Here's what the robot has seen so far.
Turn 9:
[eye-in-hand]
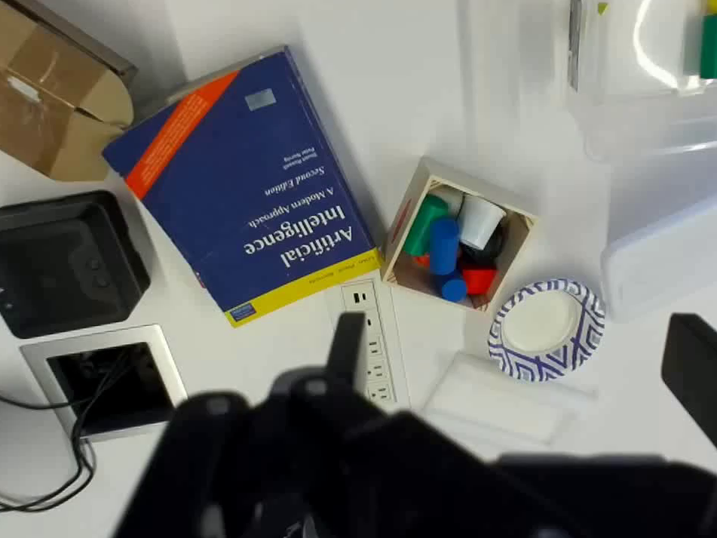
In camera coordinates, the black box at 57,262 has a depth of 55.6 cm.
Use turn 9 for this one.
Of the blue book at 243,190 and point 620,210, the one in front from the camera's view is the blue book at 243,190.
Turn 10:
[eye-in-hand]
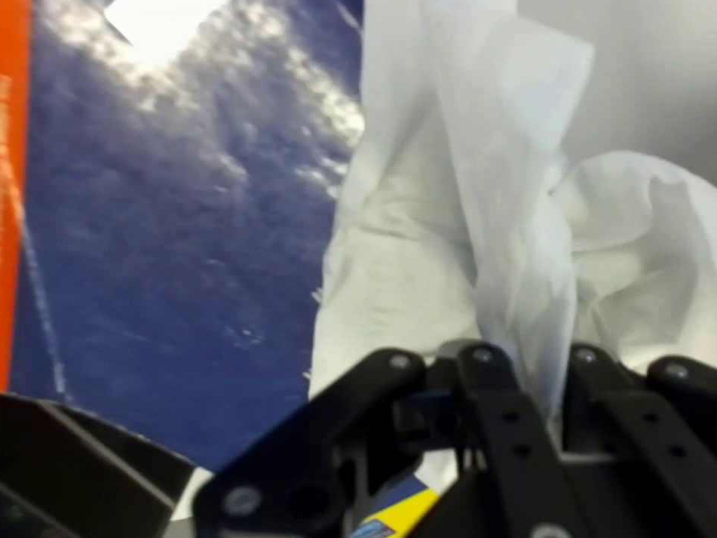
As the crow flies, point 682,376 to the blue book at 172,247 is 14.2 cm.
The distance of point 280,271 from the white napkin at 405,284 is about 4.1 cm.
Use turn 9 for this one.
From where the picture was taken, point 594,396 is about 78.6 cm away.
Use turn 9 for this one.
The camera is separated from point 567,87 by 57.7 cm.
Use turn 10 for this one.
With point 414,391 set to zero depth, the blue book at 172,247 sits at 5.2 cm.
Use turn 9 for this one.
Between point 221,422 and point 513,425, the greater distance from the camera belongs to point 513,425.
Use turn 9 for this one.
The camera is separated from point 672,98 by 58.6 cm.
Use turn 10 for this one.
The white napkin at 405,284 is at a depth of 16.7 cm.
